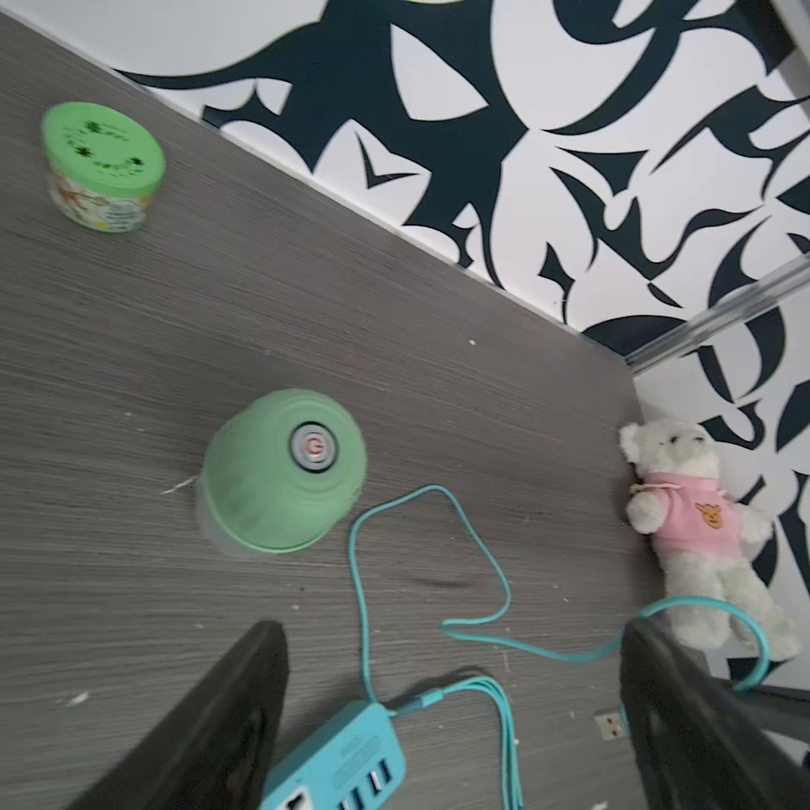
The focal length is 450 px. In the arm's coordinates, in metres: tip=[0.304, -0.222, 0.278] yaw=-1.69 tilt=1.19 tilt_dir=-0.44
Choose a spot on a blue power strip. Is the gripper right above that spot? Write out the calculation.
Blue power strip: at (345, 769)
Going straight down, the gripper lands at: (169, 695)
Gap right in the image ≈ 0.105 m
Gap up in the image ≈ -0.035 m
Image right, in the arm's axes = (cos(yaw), sin(yaw)) = (cos(-1.69), sin(-1.69)) = (-0.119, -0.993)
Image up, in the arm's axes = (-sin(yaw), cos(yaw)) = (0.993, -0.119)
Move = gap right * image right + gap up * image up = 0.105 * (-0.119, -0.993) + (-0.035) * (0.993, -0.119) = (-0.047, -0.100) m
Target = tip + move = (0.304, -0.222) + (-0.047, -0.100) = (0.257, -0.322) m
Length of the move = sqrt((-0.047)^2 + (-0.100)^2) = 0.110 m
Lined up (within 0.02 m)? 0.110 >= 0.02, so no
